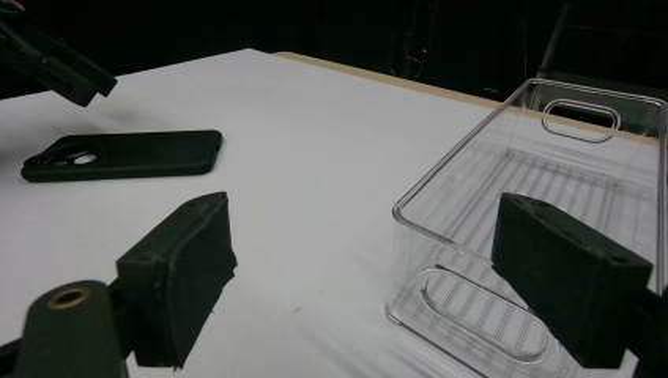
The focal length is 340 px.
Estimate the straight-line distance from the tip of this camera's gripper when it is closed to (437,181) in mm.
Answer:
88

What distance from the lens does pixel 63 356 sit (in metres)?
0.045

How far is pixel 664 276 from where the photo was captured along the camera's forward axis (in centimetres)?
12.3

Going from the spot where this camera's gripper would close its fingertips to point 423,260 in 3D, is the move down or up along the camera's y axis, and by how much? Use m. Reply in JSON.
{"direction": "down", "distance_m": 0.026}

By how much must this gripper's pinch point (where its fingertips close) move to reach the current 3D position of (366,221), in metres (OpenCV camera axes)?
(0.016, 0.019, 0.149)

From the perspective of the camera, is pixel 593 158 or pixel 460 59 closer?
pixel 593 158

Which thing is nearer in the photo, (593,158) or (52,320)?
(52,320)

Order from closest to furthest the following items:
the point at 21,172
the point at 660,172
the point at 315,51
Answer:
the point at 660,172 < the point at 21,172 < the point at 315,51

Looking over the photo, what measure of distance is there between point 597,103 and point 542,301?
0.943 feet

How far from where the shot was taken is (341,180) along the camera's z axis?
1.007 feet

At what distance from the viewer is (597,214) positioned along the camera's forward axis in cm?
26.5

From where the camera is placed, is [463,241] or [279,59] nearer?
[463,241]

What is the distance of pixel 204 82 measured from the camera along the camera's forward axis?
525 mm

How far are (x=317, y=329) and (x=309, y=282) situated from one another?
0.033m

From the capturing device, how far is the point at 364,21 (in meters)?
1.580

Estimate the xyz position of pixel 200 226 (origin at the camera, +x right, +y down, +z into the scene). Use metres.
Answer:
(-0.029, 0.008, 0.074)

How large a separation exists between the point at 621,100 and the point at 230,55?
0.598 meters

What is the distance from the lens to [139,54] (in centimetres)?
106.9

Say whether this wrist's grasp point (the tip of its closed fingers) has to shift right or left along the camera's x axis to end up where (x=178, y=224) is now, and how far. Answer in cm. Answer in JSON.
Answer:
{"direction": "left", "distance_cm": 4.2}

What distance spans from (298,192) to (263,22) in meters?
1.410

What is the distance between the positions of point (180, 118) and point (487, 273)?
0.396m

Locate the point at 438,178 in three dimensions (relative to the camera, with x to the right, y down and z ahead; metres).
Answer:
(0.057, -0.005, 0.186)

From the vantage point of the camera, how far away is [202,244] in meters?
0.074

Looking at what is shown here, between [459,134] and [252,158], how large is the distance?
0.743ft

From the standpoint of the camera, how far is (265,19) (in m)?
1.479

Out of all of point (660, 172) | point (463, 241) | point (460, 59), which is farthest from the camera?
point (460, 59)

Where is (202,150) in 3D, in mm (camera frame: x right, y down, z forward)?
(-126, -37, 329)
